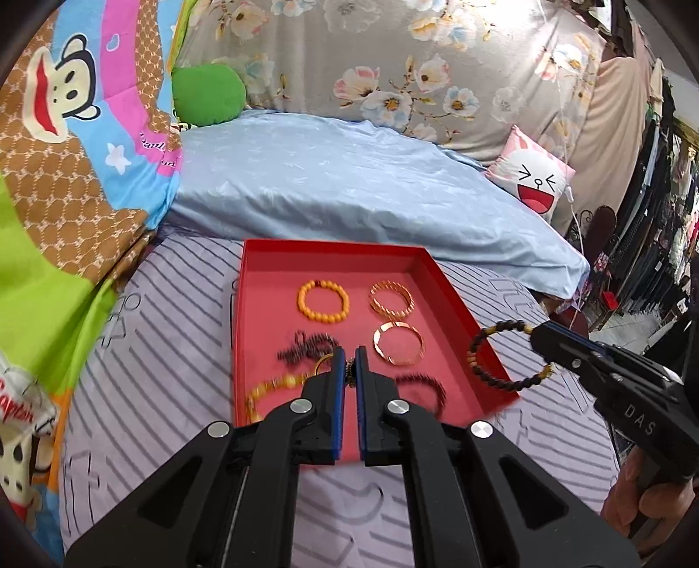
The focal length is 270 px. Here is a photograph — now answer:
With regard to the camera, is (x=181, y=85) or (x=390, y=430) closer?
(x=390, y=430)

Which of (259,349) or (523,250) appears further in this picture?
(523,250)

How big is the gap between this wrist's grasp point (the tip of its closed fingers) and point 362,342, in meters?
0.151

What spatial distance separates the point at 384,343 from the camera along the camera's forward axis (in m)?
0.285

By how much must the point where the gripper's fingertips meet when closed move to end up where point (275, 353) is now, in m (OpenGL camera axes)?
(-0.071, -0.031, -0.114)

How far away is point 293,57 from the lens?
0.760 m

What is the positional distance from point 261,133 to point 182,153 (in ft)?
1.077

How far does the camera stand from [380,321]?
1.010 ft

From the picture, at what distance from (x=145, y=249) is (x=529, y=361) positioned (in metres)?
0.588

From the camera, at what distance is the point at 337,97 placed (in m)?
0.933

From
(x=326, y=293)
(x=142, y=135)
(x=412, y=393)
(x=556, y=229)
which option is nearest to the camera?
(x=412, y=393)

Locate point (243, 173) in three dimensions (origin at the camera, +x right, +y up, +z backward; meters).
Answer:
(-0.197, 0.206, -0.445)

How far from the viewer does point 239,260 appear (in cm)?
33.1

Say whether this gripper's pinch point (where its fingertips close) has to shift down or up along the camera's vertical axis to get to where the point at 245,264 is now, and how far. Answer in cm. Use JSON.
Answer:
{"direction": "up", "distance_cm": 5.6}

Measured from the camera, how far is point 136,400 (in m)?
0.164

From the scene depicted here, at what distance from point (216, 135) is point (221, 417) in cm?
76.1

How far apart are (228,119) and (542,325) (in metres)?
1.067

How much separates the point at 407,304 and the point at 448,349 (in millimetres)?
79

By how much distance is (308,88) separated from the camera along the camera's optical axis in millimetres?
885

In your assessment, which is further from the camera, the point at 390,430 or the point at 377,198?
the point at 377,198

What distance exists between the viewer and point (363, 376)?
95 millimetres

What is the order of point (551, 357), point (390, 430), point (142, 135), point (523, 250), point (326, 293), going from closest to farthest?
point (390, 430) < point (551, 357) < point (326, 293) < point (142, 135) < point (523, 250)

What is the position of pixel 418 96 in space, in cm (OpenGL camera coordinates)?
(29.8, 81.5, -93.3)

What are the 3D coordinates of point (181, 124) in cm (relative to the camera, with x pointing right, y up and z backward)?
(-54.7, 52.0, -63.6)

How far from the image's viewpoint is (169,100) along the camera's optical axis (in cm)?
46.9

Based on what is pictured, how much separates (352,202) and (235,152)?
327 mm

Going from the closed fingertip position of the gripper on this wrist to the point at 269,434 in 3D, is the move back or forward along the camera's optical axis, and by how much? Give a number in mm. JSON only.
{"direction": "back", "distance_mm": 71}
